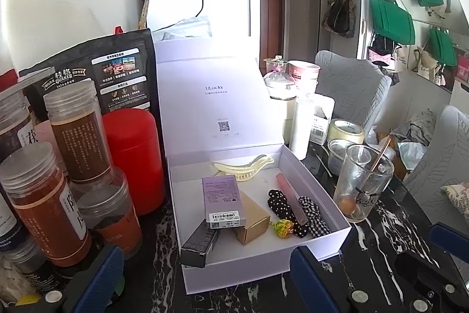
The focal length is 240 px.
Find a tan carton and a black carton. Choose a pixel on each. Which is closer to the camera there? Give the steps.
Tan carton: at (254, 224), depth ≈ 30.7 cm
Black carton: at (201, 244), depth ≈ 24.9 cm
Compare the depths: 24.9 < 30.7
Closer: black carton
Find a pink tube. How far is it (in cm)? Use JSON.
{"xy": [291, 196], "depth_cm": 36.7}
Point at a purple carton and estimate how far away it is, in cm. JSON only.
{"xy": [223, 199], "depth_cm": 32.3}
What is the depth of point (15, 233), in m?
0.18
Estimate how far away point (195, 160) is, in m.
0.42
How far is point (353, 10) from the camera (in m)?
1.39
